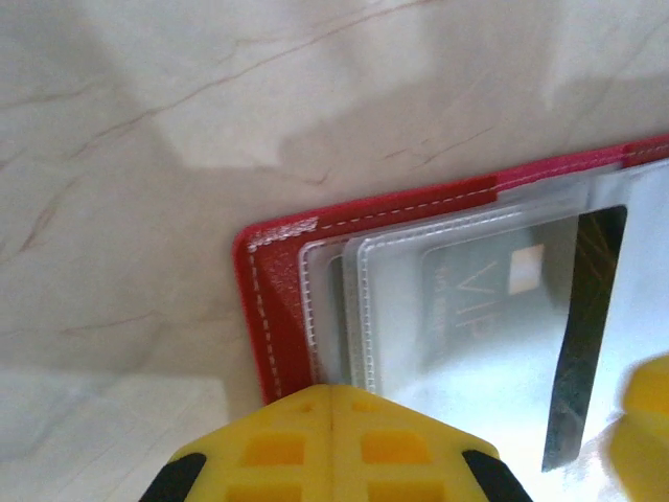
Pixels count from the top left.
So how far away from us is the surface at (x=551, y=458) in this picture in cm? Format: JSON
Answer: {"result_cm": 14.2}
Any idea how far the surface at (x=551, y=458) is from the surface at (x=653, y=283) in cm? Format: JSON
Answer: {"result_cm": 6.8}
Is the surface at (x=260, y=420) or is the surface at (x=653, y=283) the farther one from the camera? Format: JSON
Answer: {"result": "surface at (x=653, y=283)"}
